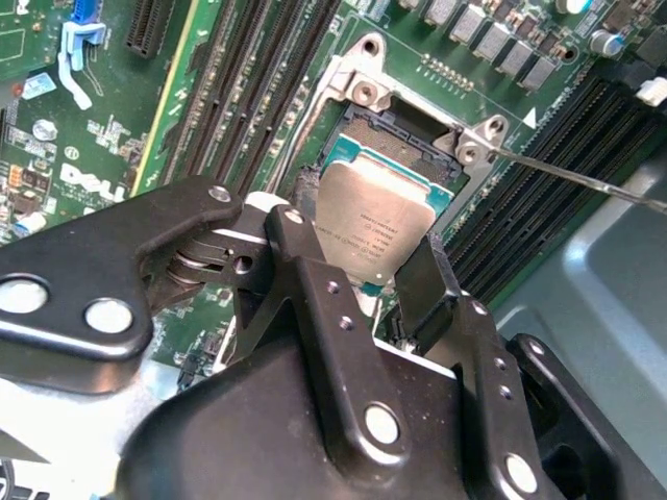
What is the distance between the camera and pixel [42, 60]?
The camera is 4.7 inches from pixel [42, 60].

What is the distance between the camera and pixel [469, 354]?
The camera is 3.7 inches from pixel [469, 354].

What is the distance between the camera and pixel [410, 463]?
The camera is 2.6 inches from pixel [410, 463].

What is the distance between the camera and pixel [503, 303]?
The camera is 8.0 inches from pixel [503, 303].

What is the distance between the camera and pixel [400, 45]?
The camera is 5.5 inches from pixel [400, 45].

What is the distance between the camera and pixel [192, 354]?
The camera is 8.7 inches from pixel [192, 354].

